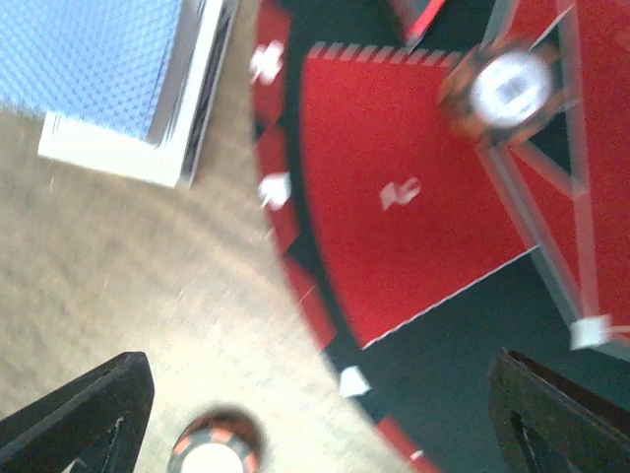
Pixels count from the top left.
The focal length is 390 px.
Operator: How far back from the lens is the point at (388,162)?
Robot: Close to 174 mm.
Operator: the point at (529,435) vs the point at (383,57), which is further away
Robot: That would be the point at (383,57).
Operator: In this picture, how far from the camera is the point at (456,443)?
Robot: About 172 mm.
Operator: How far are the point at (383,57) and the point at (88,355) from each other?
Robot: That's roughly 199 mm.
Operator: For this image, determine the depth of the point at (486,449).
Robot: 172 mm or so.
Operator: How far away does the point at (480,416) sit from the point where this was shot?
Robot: About 172 mm from the camera.
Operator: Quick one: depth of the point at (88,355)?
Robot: It's about 185 mm away.
